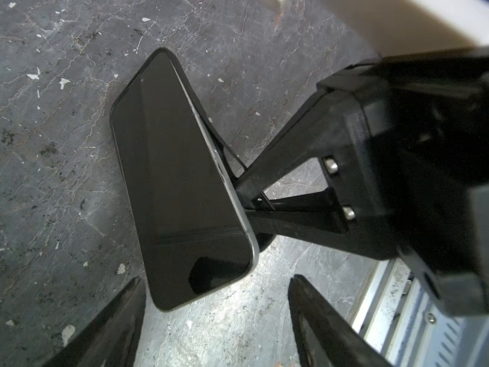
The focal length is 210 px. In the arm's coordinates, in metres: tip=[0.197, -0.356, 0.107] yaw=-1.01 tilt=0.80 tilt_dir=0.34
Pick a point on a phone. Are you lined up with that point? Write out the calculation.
Phone: at (195, 232)
Spot straight below the gripper: (213, 290)
Gap right in the picture ≈ -0.010 m
Gap up in the picture ≈ 0.026 m
Picture right, in the arm's axes = (cos(yaw), sin(yaw)) = (cos(-1.01), sin(-1.01)) = (0.532, -0.847)
Picture up, in the arm's axes = (-sin(yaw), cos(yaw)) = (0.847, 0.532)
Move = gap right × picture right + gap up × picture up = -0.010 × (0.532, -0.847) + 0.026 × (0.847, 0.532) = (0.017, 0.022) m
Target = tip + move = (0.197, -0.356) + (0.017, 0.022) = (0.214, -0.334) m
Length of the move = √(0.017² + 0.022²) = 0.028 m
Lined up (within 0.02 m)? 0.028 ≥ 0.02, so no
